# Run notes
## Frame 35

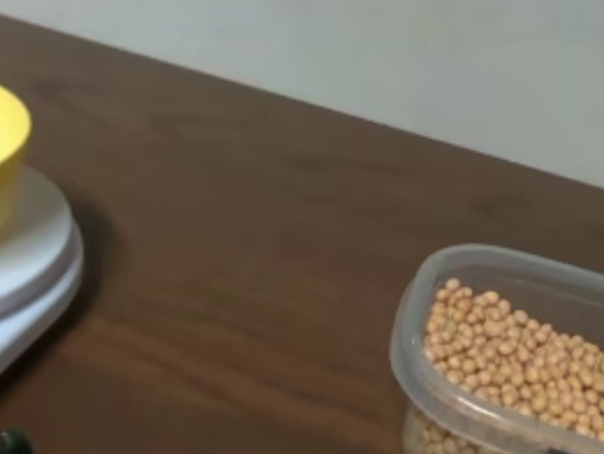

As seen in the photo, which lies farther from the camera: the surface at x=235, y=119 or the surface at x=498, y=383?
surface at x=235, y=119

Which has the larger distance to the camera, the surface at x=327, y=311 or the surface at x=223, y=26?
surface at x=223, y=26

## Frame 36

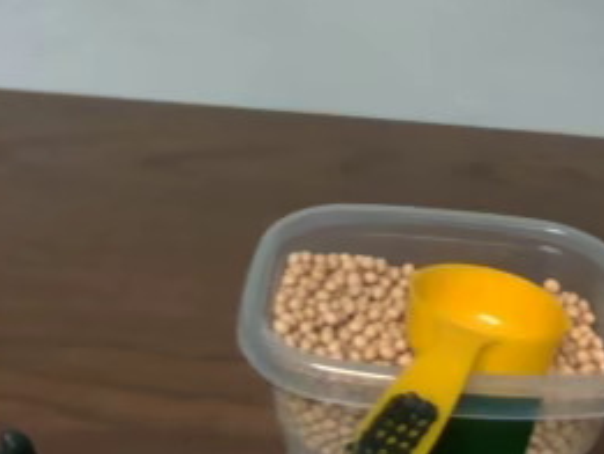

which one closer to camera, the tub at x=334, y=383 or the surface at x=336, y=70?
tub at x=334, y=383

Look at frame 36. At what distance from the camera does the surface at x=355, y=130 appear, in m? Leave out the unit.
0.596

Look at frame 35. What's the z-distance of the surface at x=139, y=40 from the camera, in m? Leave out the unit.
0.642

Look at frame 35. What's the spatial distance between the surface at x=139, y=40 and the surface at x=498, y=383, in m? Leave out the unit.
0.467

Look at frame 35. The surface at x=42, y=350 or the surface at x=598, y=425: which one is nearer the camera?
surface at x=598, y=425

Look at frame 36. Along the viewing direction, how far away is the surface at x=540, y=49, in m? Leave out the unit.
0.566

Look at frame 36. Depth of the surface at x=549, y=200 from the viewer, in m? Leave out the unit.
0.505

